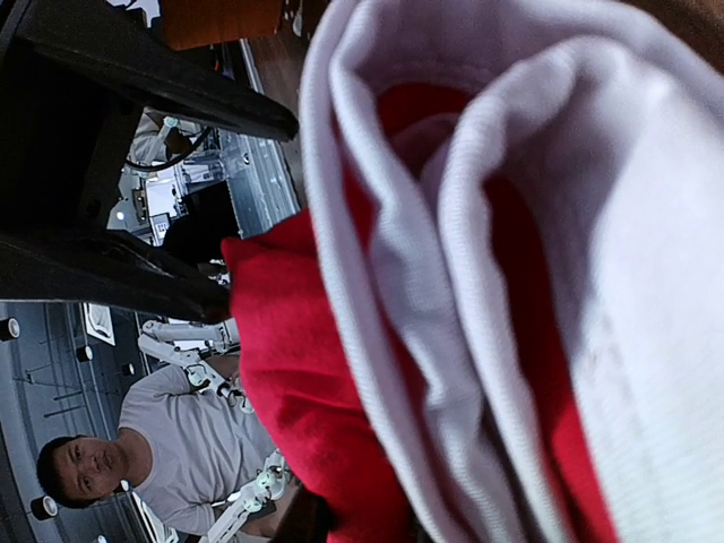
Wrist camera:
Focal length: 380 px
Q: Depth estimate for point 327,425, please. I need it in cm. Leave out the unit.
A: 7.2
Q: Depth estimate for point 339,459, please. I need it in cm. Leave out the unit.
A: 6.9
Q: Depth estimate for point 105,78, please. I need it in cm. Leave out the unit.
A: 7.1
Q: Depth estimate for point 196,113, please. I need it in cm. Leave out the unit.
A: 8.8
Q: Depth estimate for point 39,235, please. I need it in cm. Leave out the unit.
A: 7.7
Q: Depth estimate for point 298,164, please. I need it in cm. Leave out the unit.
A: 17.6
